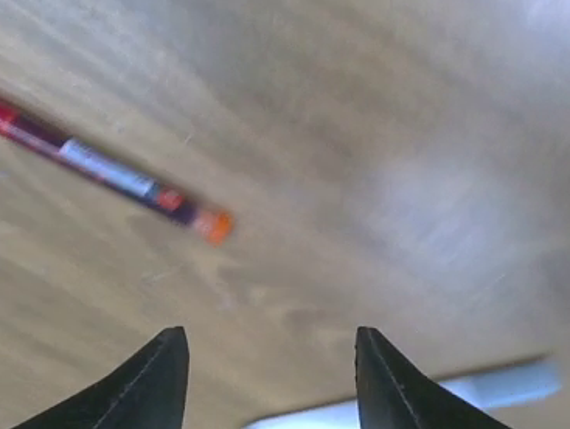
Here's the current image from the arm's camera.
<question>Estimate the distance that separates the spot at pixel (339, 28) and the spot at pixel (17, 414).
Options: 21 cm | 34 cm</question>
<answer>21 cm</answer>
<question>Next, the distance between the spot at pixel (305, 201) and the spot at pixel (569, 195).
Options: 8 cm | 14 cm</question>
<answer>8 cm</answer>
<question>Please tell me the depth of the spot at pixel (569, 195) as seen from the camera.
Options: 27 cm | 39 cm | 19 cm</question>
<answer>19 cm</answer>
<question>For the spot at pixel (339, 28) and the spot at pixel (17, 414), which is farther from the camera?
Options: the spot at pixel (17, 414) | the spot at pixel (339, 28)</question>
<answer>the spot at pixel (17, 414)</answer>
<question>the camera and the spot at pixel (305, 201) more than 27 cm apart?
Options: Yes | No</question>
<answer>No</answer>
<question>Guess how far the spot at pixel (404, 423) is from the lens.
Options: 3 cm | 5 cm | 14 cm | 9 cm</question>
<answer>9 cm</answer>
<question>What is the distance between the spot at pixel (272, 260) and the spot at pixel (404, 423), measured point to point?
Options: 13 cm | 26 cm | 51 cm | 101 cm</question>
<answer>13 cm</answer>
